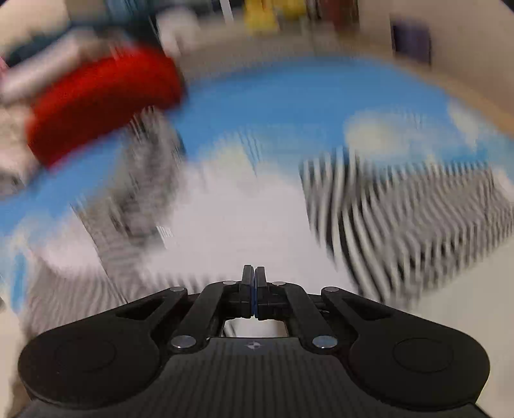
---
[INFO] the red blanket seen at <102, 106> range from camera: 54.4 cm
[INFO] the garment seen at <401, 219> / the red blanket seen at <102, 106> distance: 75.9 cm
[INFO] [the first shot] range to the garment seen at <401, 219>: 23.1 cm
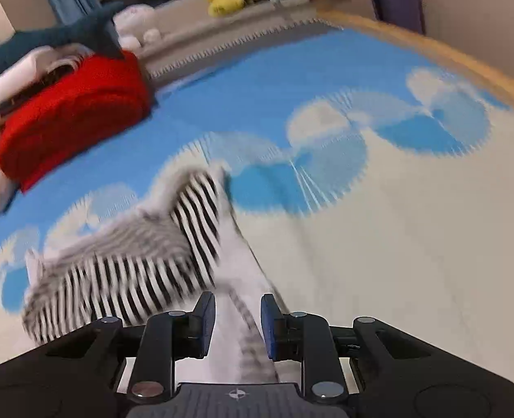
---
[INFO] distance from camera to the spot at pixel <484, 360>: 22.0 cm
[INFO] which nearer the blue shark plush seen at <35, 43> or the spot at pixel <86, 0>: the blue shark plush seen at <35, 43>
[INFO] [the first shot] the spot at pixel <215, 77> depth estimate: 87.5 cm
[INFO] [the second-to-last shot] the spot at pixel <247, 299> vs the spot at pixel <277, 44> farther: the spot at pixel <277, 44>
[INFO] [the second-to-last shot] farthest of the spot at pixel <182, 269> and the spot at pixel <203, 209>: the spot at pixel <203, 209>
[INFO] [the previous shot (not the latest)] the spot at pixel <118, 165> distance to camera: 46.6 cm
